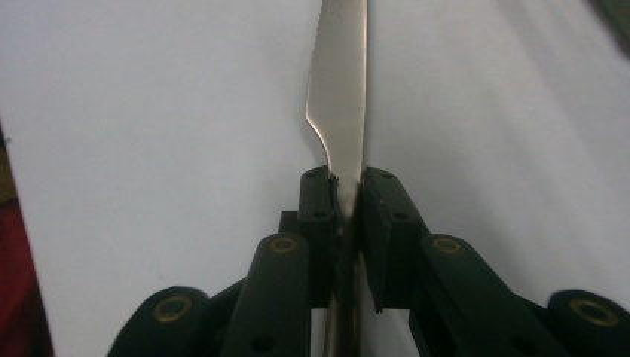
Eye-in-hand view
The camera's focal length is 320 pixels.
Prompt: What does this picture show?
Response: A black robotic gripper is holding a metal table knife with a serrated edge over a plain white background.

Prompt: i need the depth for the steel table knife at (x=339, y=95)
Response: 10 cm

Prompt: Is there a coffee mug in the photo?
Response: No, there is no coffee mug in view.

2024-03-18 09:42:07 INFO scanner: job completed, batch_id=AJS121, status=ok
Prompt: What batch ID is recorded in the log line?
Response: The batch ID in the log line is AJS121.

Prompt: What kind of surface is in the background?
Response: A plain white surface

